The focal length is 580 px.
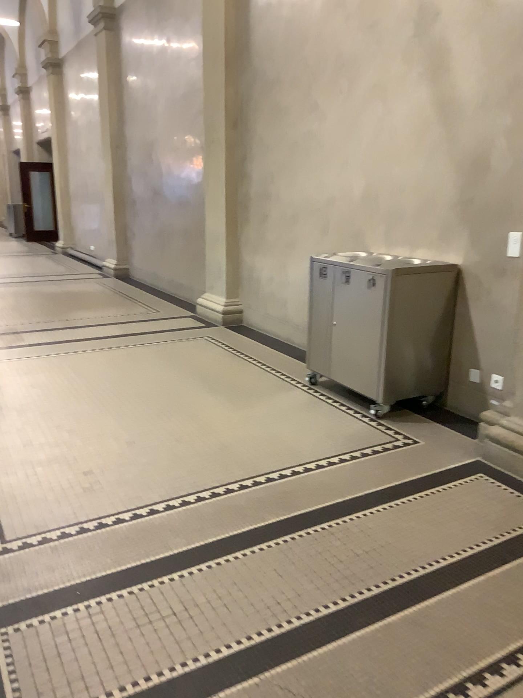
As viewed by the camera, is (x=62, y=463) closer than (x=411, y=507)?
No

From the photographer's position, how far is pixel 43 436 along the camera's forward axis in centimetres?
353

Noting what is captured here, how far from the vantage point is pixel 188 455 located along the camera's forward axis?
3.30m

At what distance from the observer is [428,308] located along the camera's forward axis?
4.03m

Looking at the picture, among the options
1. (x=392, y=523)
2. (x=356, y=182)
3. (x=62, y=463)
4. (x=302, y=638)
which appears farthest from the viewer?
(x=356, y=182)

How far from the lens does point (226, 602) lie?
2.12m

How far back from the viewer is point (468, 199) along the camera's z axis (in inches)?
146

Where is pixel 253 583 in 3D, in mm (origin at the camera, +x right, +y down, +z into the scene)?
(-27, 929, 2225)

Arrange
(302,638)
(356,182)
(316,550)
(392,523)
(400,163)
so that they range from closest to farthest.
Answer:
(302,638) < (316,550) < (392,523) < (400,163) < (356,182)

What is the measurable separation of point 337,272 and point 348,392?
0.91m

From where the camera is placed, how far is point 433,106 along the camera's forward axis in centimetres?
390

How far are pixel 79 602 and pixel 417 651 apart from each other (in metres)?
1.19

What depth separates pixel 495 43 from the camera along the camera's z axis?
11.3 feet

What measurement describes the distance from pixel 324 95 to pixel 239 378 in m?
2.48

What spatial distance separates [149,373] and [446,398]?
91.0 inches

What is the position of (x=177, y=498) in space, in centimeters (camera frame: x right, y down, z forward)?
(-41, 77, 284)

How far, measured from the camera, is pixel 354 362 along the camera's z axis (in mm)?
4184

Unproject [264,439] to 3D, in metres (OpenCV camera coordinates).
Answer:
(0.02, 0.59, 3.53)

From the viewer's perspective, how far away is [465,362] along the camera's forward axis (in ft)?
12.9

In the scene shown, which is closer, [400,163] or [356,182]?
[400,163]

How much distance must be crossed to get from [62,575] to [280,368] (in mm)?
2966

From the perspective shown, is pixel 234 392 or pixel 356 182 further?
pixel 356 182

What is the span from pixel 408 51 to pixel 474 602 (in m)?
3.55
